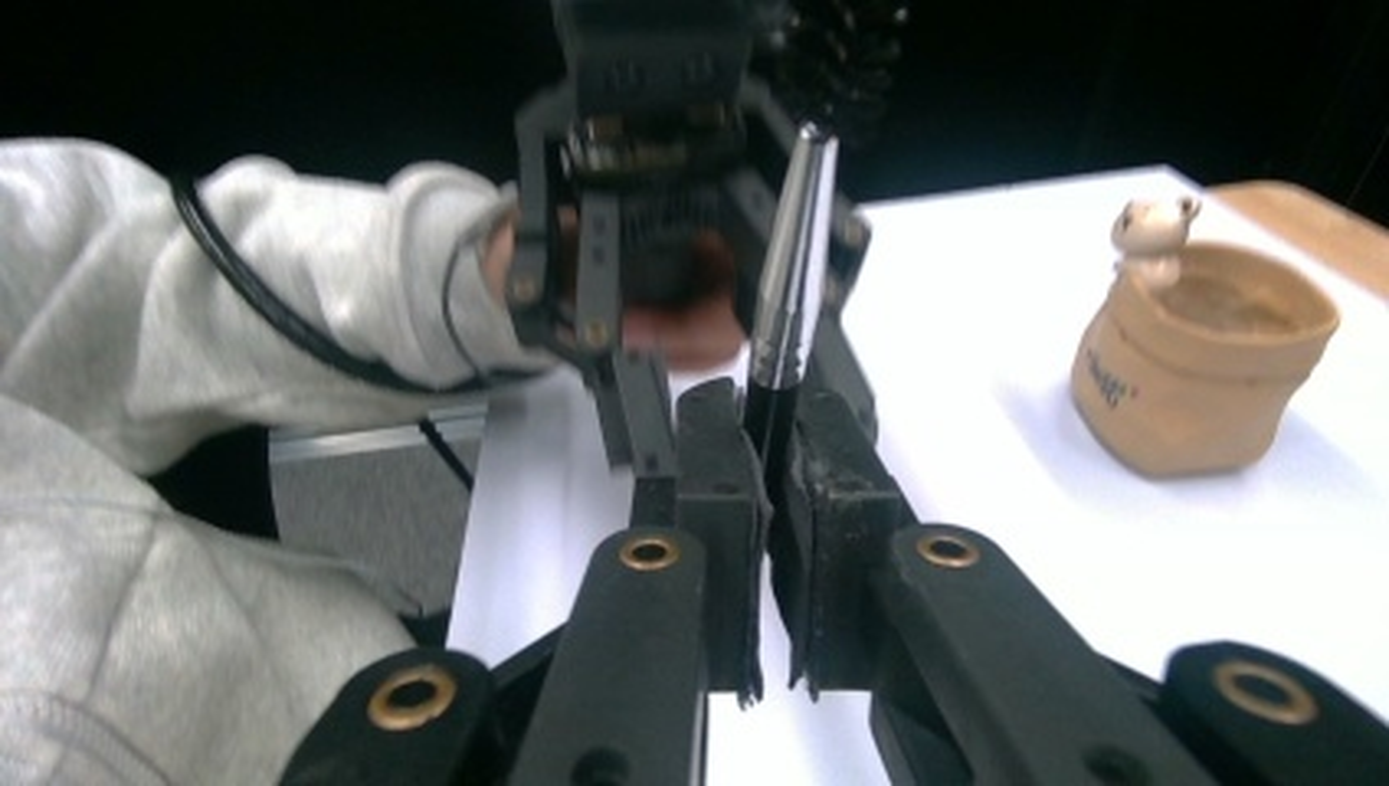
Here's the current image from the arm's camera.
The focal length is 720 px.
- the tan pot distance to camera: 0.265 m
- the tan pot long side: 0.103 m
